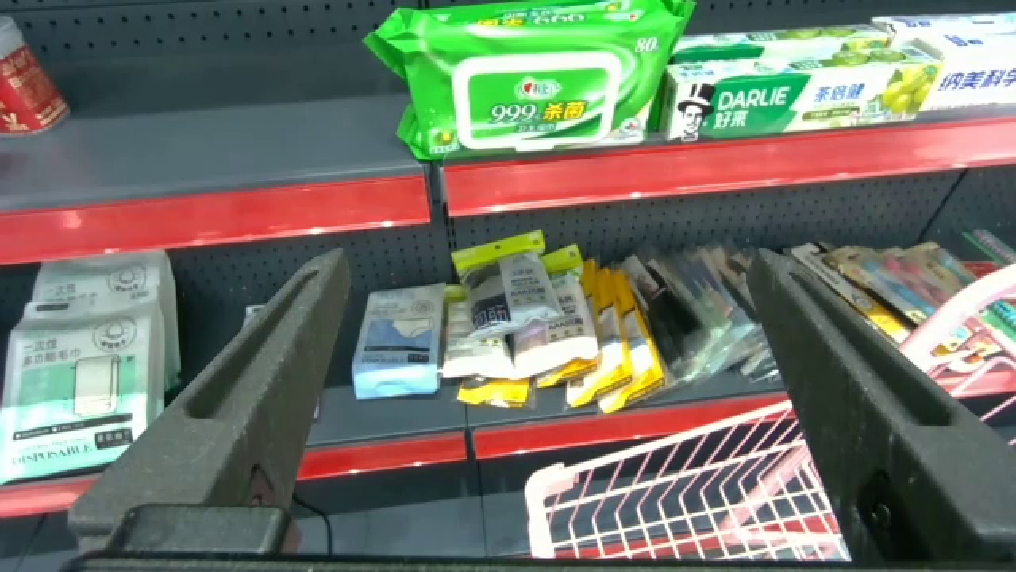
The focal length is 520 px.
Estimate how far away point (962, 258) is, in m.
0.995
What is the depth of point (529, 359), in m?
0.753
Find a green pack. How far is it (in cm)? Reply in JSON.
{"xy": [738, 97], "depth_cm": 41.1}
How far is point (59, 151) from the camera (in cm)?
43.4
